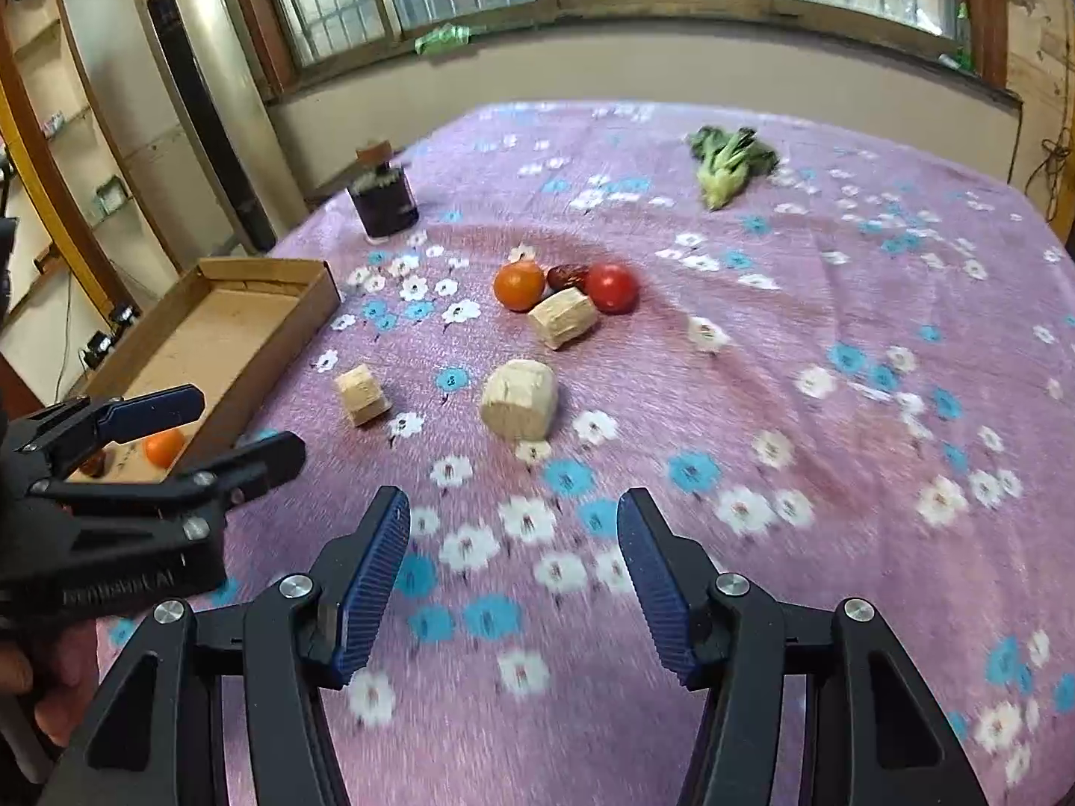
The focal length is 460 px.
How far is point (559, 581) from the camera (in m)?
0.173
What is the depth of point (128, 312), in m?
1.377
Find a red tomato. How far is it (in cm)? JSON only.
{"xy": [612, 286], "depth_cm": 25.8}
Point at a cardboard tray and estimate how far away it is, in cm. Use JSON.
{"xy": [227, 330], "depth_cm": 35.3}
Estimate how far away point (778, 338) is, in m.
0.224
